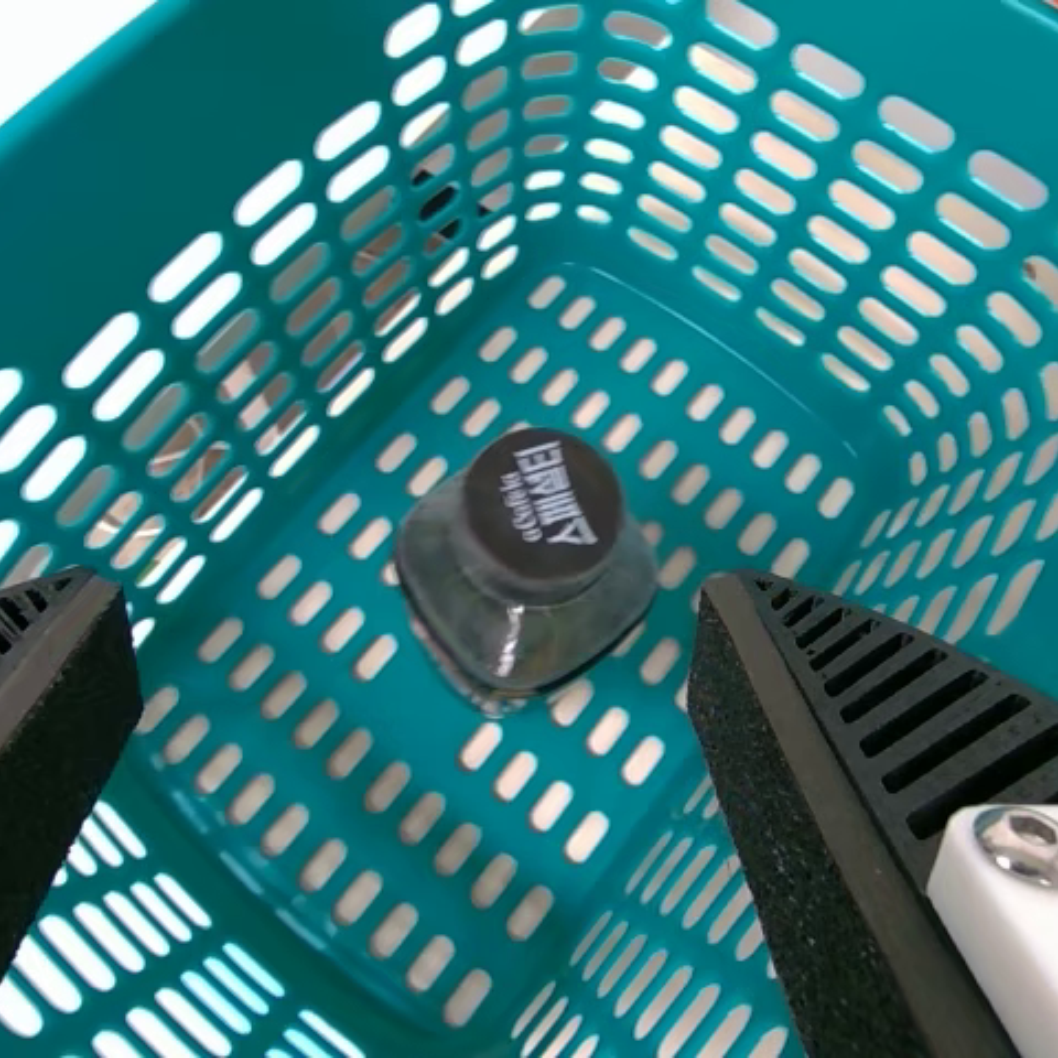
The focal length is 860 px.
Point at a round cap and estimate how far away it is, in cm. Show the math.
Position in the image: (543, 497)
Endpoints: (475, 463), (611, 548)
Apparent span = √((611 − 475)² + (548 − 463)²) = 160 px
Physical span ≈ 3.8 cm
Distance = focal length × physical span / apparent span = 860 × 3.8 / 160 = 20.4 cm
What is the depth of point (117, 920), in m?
0.256
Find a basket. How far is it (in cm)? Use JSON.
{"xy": [832, 263], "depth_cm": 33.8}
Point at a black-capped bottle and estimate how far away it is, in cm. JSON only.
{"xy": [527, 574], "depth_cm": 19.5}
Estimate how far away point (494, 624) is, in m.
0.222
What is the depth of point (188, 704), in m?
0.348
